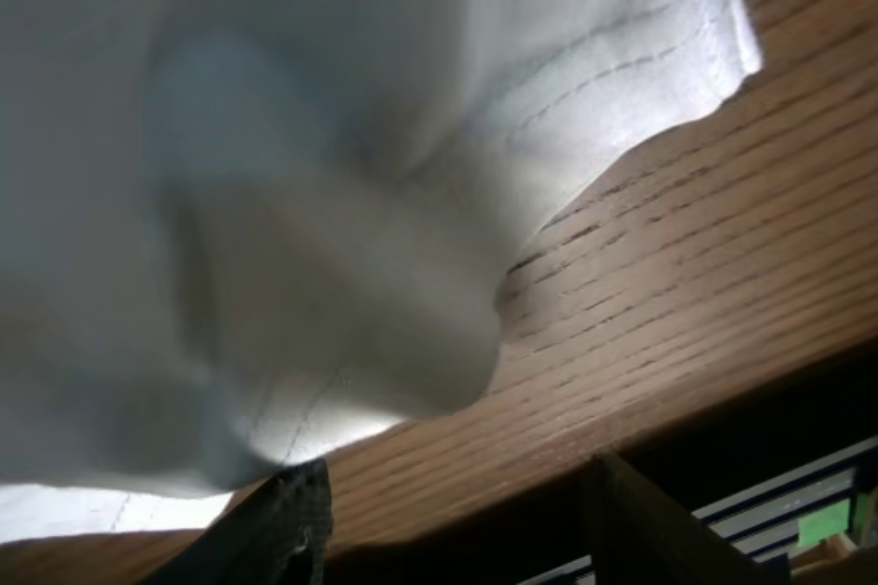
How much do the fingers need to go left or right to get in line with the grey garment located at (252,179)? 2.7 centimeters left
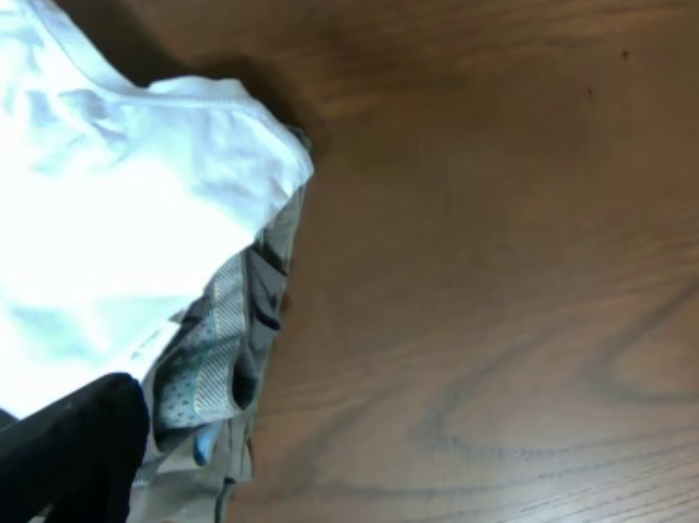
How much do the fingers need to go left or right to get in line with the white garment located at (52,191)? 19.7 centimeters left
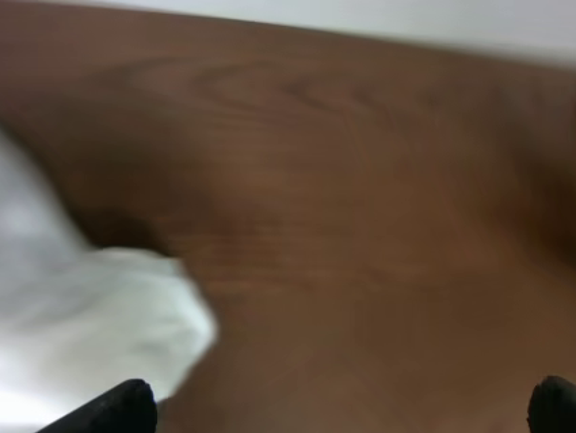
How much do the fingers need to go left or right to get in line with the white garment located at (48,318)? 17.9 centimeters left
